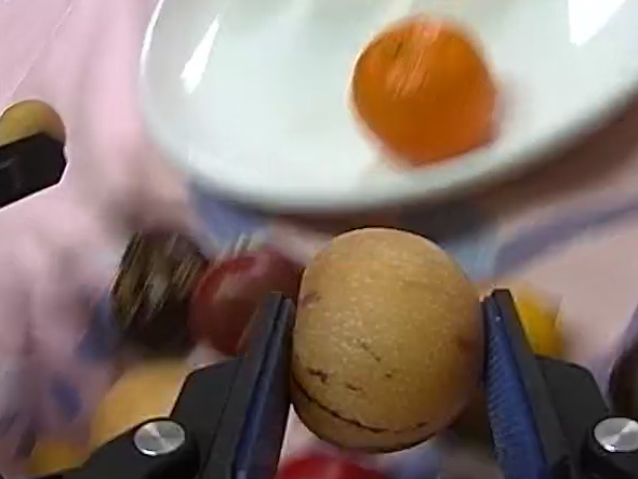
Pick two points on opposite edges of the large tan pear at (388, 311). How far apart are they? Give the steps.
True size ~ 3.9 cm
Edges: (380, 453), (393, 229)
Size in the image = sqrt((393 - 380)**2 + (453 - 229)**2) = 224 px
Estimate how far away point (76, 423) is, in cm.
20.7
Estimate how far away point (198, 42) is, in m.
0.303
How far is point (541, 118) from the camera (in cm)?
21.5
